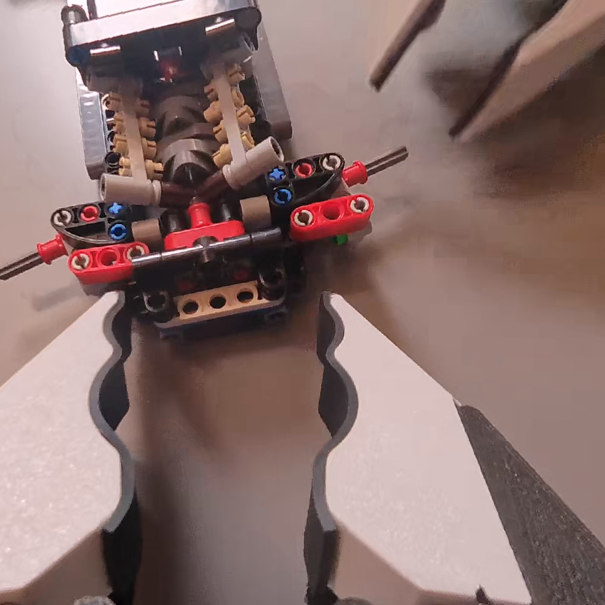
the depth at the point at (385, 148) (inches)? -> I'd estimate 7.5 inches.
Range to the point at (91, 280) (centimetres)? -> The point at (91, 280) sits about 13.6 centimetres away.
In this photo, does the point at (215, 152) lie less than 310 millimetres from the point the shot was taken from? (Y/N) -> Y
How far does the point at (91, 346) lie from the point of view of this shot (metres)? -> Roughly 0.101 metres from the viewpoint.
